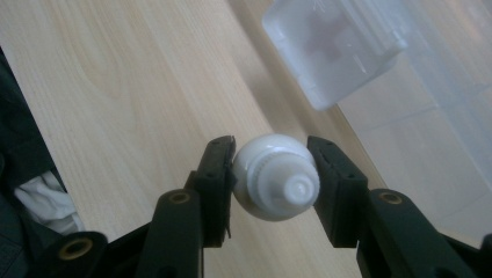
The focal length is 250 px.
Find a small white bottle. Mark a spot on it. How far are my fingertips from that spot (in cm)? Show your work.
Where the fingertips would meet: pixel (265, 153), depth ≈ 11.2 cm
Small white bottle: pixel (274, 166), depth ≈ 7.7 cm
Forward = object depth - fingertip depth = 7.7 - 11.2 = -3.5 cm
Right of the fingertips ≈ 0.0 cm
Down from the fingertips ≈ 0.2 cm
Straight-line distance = √(forward² + right² + down²) = √((-3.5)² + 0.0² + 0.2²) = 3.5 cm
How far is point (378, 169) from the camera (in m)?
0.197
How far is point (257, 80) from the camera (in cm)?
20.2
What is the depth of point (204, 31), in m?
0.206
